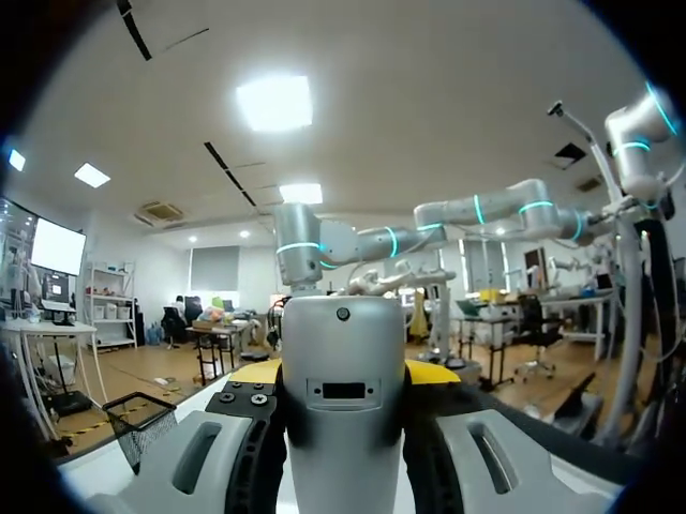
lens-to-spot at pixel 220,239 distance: 15ft.
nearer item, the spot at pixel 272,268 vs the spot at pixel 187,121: The spot at pixel 187,121.
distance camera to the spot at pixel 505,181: 9ft.
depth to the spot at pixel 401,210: 14ft.
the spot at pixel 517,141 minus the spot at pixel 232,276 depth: -9ft.
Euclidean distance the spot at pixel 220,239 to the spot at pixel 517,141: 19ft.
